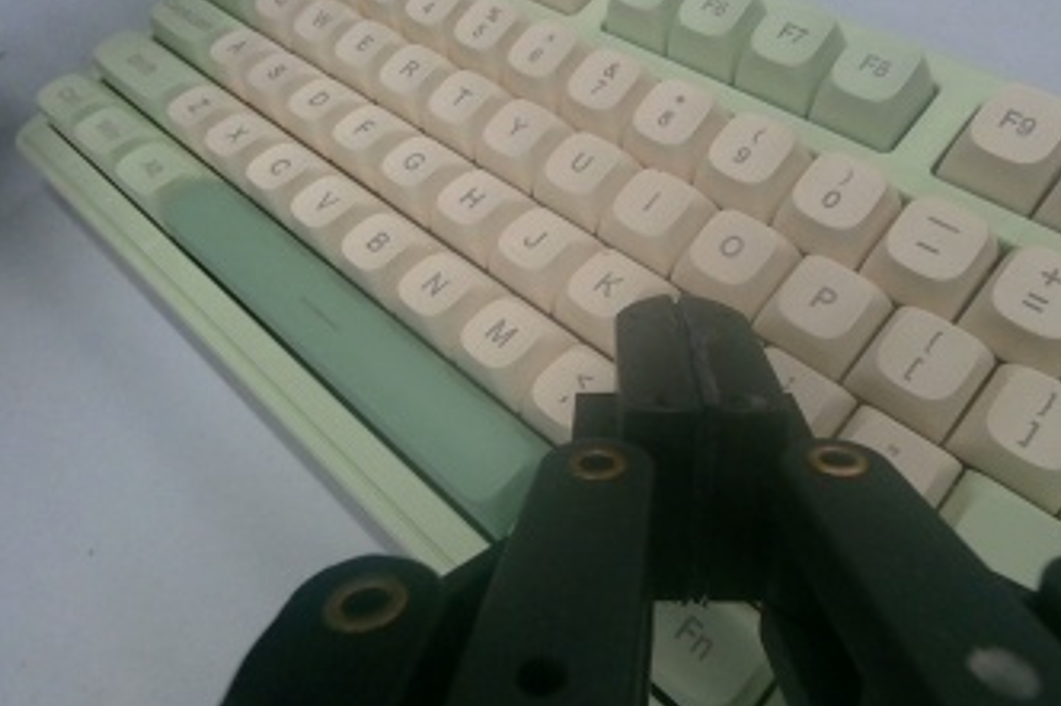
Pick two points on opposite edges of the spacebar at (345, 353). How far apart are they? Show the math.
Real size: about 1.7 cm
Edge pixels: (324, 378), (383, 311)
Size in the image = sqrt((383 - 324)^2 + (378 - 311)^2) = 89 px
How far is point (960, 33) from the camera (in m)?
0.186
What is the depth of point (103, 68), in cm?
18.9
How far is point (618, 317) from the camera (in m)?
0.100
